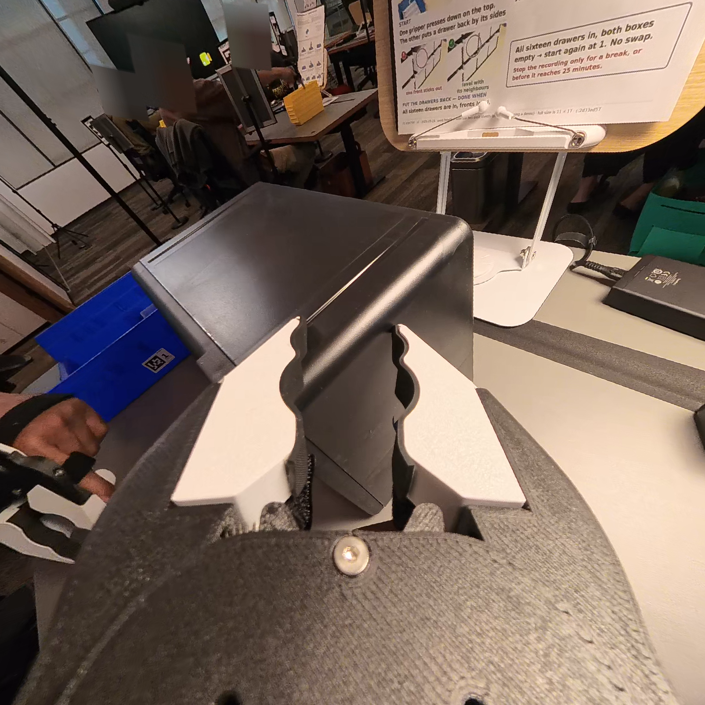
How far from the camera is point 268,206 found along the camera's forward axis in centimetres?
26.5

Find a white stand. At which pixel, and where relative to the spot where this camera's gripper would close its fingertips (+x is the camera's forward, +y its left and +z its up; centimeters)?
[507, 274], offset (25.9, -21.7, 9.3)

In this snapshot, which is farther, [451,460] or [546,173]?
[546,173]

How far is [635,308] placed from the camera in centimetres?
32.1

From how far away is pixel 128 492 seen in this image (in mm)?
63

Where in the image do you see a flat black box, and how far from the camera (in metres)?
(656, 293), 0.305 metres

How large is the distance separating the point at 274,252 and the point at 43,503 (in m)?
0.306

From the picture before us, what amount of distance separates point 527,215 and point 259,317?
7.040 ft

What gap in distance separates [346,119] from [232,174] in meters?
0.933

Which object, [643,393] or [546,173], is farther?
[546,173]

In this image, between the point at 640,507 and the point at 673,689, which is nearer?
the point at 673,689

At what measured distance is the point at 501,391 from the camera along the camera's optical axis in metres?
0.322

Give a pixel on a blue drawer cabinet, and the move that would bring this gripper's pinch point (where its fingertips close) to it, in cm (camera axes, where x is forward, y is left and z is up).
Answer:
[107,358], offset (28.3, 36.0, -2.4)

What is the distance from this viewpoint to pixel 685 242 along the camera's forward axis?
1.194m

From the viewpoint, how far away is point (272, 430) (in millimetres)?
78

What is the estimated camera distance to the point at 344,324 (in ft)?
0.475

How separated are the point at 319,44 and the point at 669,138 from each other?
2322 millimetres

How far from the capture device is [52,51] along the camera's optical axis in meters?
4.654

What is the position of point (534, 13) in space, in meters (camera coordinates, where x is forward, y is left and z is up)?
(0.259, -0.159, 0.297)

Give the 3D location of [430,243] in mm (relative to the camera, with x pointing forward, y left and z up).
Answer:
(166, -44, 61)
